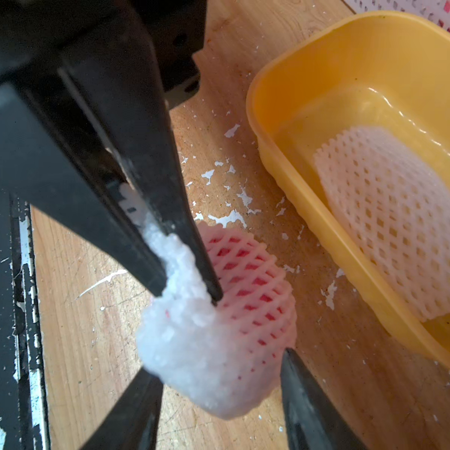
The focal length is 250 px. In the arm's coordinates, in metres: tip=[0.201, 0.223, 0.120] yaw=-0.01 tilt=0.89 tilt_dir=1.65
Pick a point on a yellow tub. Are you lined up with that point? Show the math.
Yellow tub: pixel (384, 71)
Where the gripper would land if it went straight down: (224, 363)
Error right in the image ≈ 0.143 m
Error up in the image ≈ 0.224 m
Image right, in the arm's axes = (cos(yaw), sin(yaw)) = (cos(-0.01), sin(-0.01)) = (1.000, -0.010)
Image up, in the arm's axes = (-sin(yaw), cos(yaw)) = (0.010, 1.000)
Move = error right × image right + error up × image up = 0.143 × (1.000, -0.010) + 0.224 × (0.010, 1.000) = (0.145, 0.223) m
Goal = tip + move = (0.201, 0.223) + (0.145, 0.223) = (0.346, 0.446) m
Distance to move = √(0.145² + 0.223²) = 0.266 m
Lined up (within 0.02 m)? 0.266 ≥ 0.02, so no
